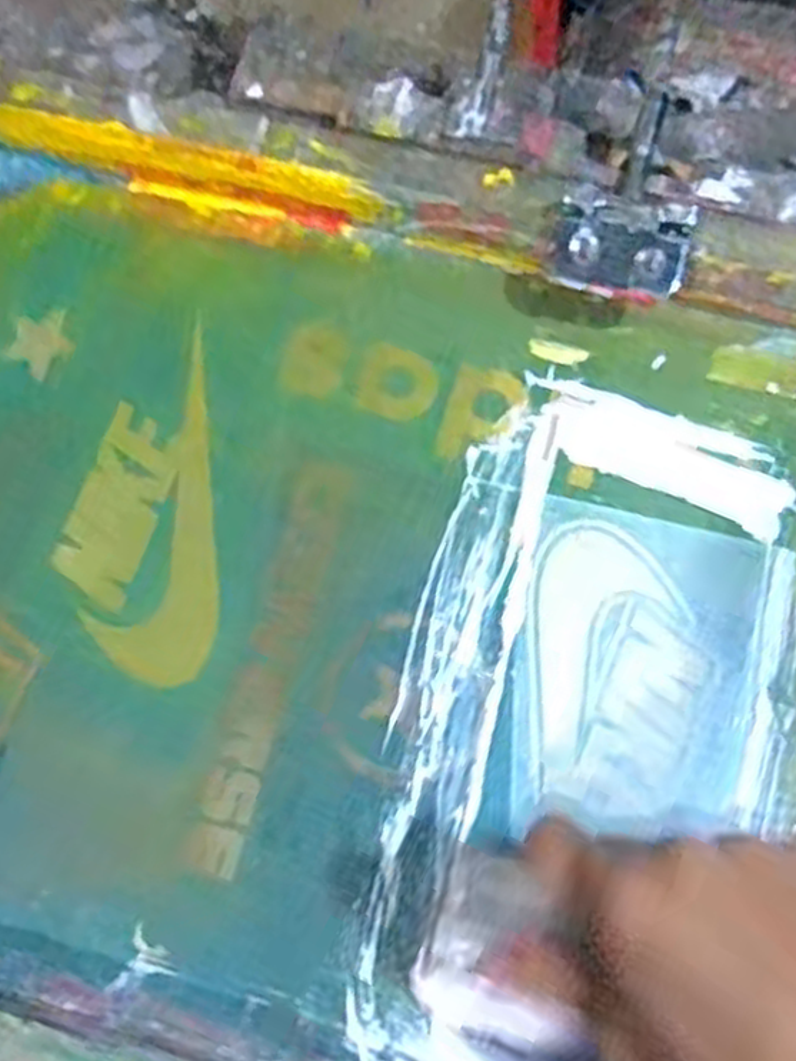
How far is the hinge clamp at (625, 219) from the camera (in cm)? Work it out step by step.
Endpoints: (661, 87), (610, 301)
Real size ≈ 10.5 cm
Apparent size = √((661 - 610)² + (301 - 87)²) = 220 px
Focal length ≈ 1000 px
Distance = focal length × real size / apparent size = 1000 × 10.5 / 220 = 47.7 cm
